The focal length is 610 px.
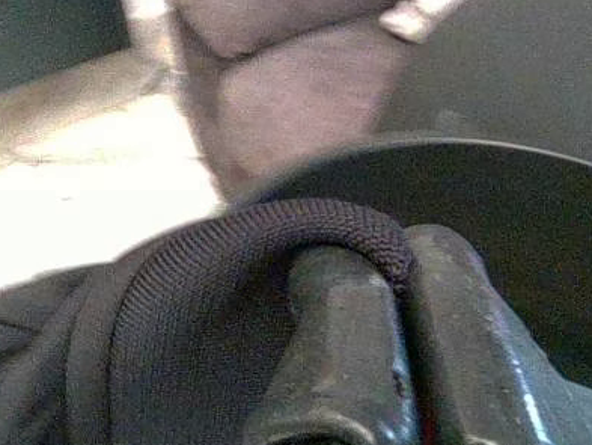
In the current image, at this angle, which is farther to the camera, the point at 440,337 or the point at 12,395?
the point at 12,395

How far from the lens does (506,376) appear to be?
61 mm

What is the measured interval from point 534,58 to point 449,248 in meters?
0.351

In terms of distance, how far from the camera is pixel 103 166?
51.52 inches

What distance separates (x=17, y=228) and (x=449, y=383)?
1.267 meters

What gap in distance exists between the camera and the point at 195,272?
0.101 meters

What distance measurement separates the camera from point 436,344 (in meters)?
0.066

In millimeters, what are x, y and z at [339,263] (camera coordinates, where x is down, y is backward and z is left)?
(6, -85, -6)

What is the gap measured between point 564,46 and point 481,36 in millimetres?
60

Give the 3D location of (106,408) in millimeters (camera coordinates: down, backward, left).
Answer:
(33, -110, 34)

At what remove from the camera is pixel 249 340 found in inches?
4.19

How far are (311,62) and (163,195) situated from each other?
512 mm

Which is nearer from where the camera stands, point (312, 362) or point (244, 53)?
point (312, 362)

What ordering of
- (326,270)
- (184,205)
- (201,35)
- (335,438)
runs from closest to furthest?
(335,438) → (326,270) → (201,35) → (184,205)

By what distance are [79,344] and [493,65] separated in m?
0.375

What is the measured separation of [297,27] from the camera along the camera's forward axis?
0.890m

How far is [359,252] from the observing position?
0.089 meters

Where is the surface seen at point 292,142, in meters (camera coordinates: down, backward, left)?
(-0.105, -0.801, 0.002)

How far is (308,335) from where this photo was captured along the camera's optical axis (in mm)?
68

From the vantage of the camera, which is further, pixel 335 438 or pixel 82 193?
pixel 82 193

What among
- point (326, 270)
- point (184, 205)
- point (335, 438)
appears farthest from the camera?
point (184, 205)

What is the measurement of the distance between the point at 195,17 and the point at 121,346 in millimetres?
837

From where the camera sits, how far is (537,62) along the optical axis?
392 millimetres
